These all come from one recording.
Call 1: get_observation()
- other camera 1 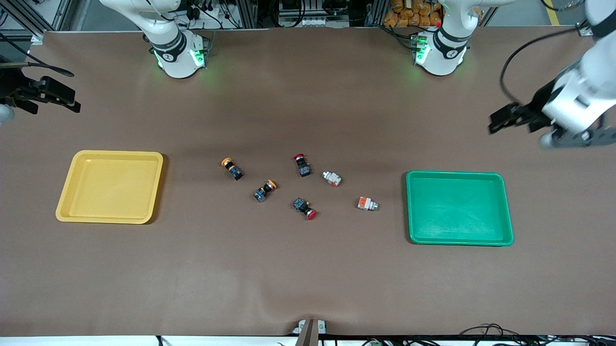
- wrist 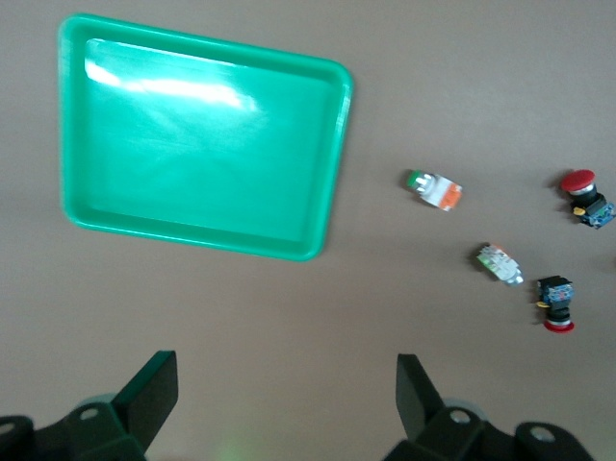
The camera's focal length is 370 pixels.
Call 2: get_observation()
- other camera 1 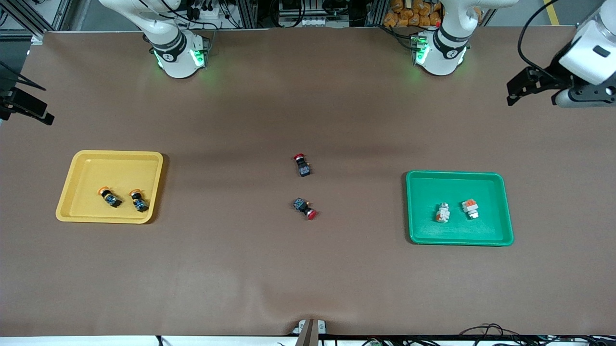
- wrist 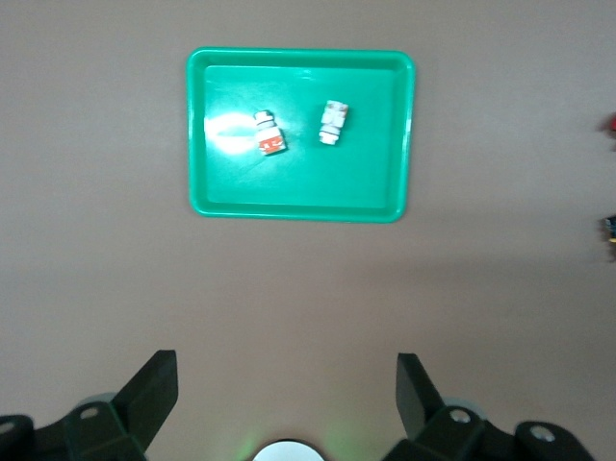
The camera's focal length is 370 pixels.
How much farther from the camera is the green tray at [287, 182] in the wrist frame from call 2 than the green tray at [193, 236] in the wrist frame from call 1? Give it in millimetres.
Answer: 106 mm.
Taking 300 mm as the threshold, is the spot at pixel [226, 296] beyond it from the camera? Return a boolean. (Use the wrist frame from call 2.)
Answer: True
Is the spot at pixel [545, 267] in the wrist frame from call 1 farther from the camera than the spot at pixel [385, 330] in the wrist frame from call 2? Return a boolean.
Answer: False
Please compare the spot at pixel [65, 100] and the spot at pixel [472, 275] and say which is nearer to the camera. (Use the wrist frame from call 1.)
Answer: The spot at pixel [65, 100].
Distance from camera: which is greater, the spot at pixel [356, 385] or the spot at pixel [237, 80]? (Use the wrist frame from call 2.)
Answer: The spot at pixel [356, 385].
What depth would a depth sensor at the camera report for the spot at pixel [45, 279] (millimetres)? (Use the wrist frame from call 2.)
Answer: 644 mm.
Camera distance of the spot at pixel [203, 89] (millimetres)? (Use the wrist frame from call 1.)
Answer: 457 mm.
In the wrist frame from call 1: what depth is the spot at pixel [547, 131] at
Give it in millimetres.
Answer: 487 mm.
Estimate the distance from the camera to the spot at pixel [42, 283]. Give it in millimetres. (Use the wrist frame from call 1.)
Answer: 524 mm.
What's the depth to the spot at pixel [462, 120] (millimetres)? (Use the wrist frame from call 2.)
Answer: 575 mm.
